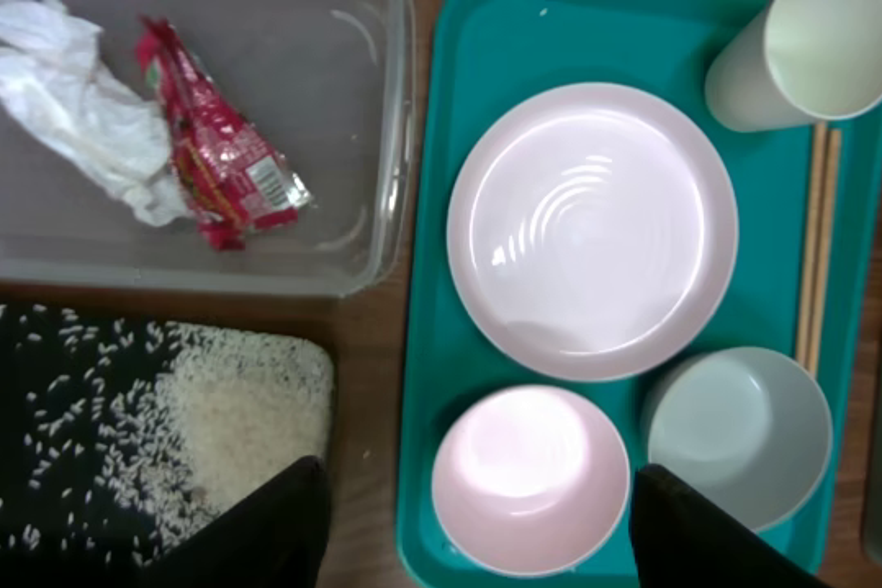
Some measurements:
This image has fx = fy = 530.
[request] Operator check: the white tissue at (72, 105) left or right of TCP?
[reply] With respect to the fingers, the white tissue at (72, 105) is located on the left.
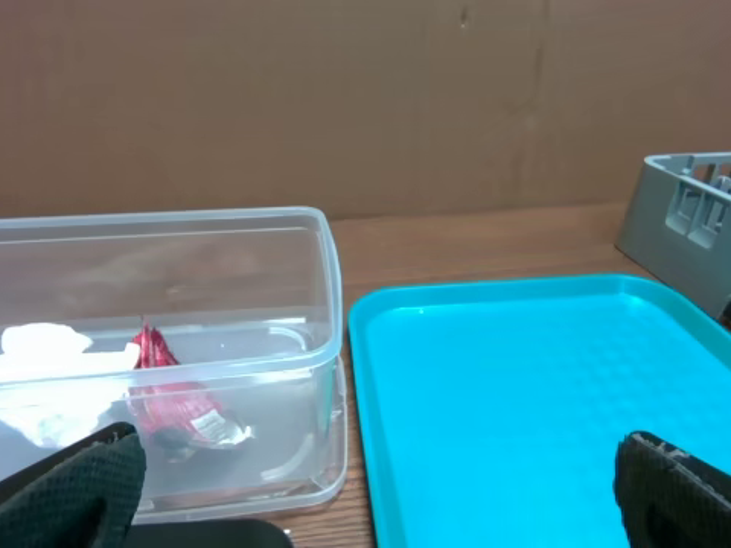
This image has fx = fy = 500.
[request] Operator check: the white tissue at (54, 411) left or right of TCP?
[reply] With respect to the fingers, the white tissue at (54, 411) is located on the left.
